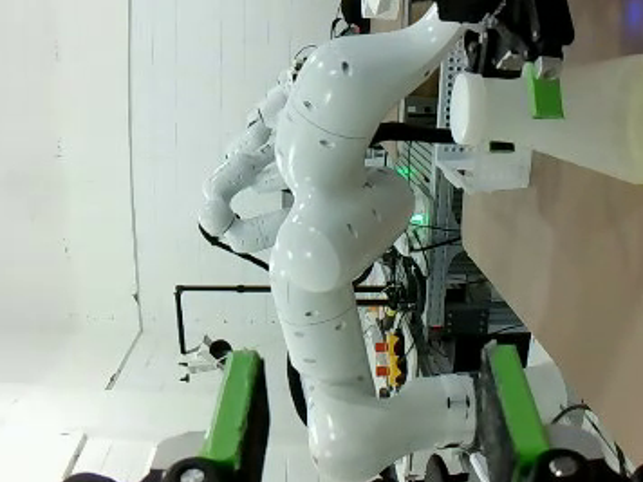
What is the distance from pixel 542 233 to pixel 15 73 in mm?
3893

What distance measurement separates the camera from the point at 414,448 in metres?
0.913

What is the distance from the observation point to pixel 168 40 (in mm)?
3868

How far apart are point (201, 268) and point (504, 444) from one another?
13.995ft

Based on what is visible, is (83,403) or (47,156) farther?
(47,156)

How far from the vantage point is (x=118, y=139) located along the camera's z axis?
399.5cm

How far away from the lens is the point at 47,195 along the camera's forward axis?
4.014 meters

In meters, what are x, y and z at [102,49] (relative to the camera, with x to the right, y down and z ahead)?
(-1.382, -1.178, 3.813)

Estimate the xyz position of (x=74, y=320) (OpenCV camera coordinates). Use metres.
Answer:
(-1.677, 0.552, 4.225)

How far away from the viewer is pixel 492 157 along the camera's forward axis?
77.1 cm

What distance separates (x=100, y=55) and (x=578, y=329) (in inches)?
149.92

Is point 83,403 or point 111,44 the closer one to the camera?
point 83,403

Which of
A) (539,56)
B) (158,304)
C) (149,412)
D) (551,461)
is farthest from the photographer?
(158,304)

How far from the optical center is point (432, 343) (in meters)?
2.276

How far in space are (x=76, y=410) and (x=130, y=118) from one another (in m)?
1.818

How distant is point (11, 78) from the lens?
3.768m

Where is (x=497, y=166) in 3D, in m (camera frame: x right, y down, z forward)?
(0.214, -0.089, 0.771)

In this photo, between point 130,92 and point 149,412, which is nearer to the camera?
point 149,412

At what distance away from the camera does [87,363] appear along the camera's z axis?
3.836m

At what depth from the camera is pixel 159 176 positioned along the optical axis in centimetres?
411.3

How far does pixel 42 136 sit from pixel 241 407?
4.223 meters

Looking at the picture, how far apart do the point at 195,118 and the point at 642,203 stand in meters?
3.767

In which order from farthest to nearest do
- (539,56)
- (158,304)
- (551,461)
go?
1. (158,304)
2. (539,56)
3. (551,461)
